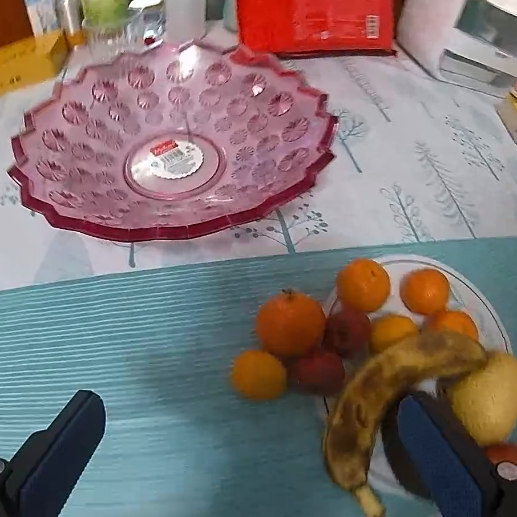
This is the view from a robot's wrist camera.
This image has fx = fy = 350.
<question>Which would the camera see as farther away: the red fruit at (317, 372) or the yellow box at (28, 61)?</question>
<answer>yellow box</answer>
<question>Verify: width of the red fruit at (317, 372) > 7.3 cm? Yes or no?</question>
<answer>No</answer>
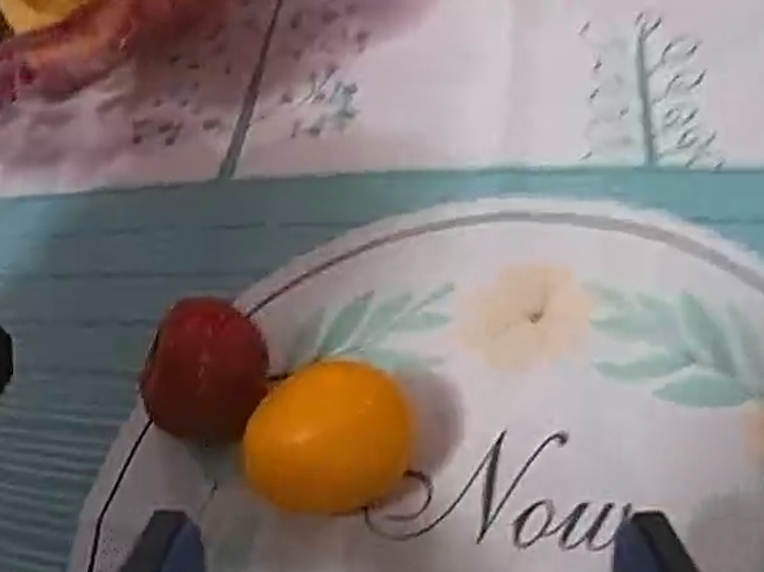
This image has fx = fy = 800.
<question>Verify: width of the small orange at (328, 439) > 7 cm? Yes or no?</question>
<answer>No</answer>
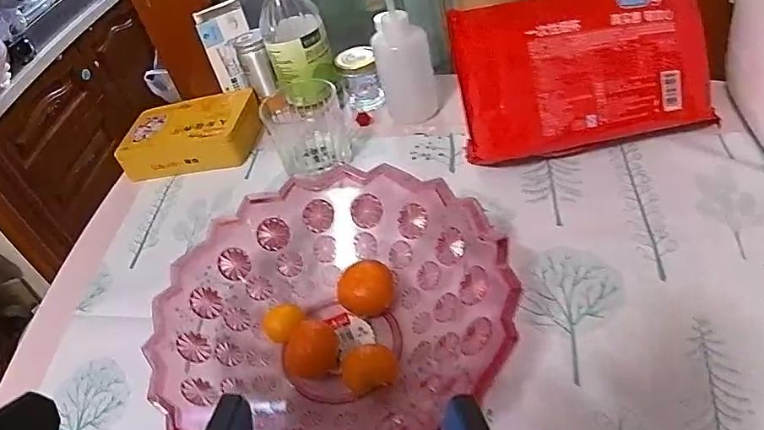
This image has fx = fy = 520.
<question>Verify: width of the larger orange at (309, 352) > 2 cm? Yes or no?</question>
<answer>Yes</answer>
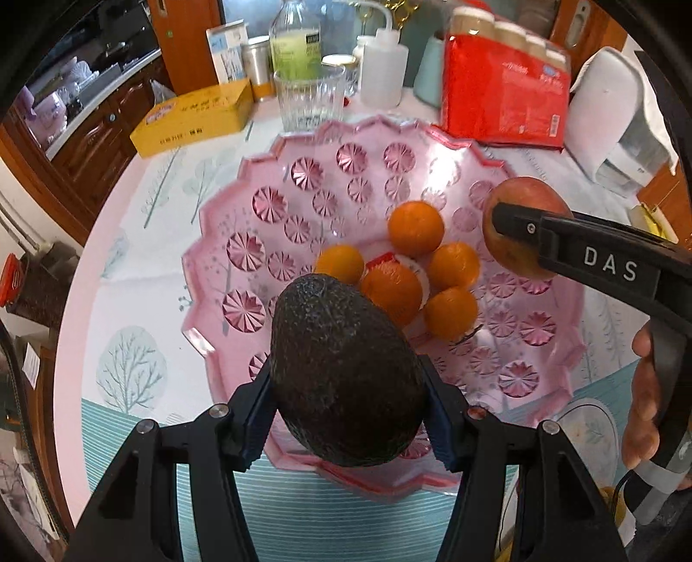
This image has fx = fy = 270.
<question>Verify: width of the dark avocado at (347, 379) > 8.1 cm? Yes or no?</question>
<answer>No</answer>
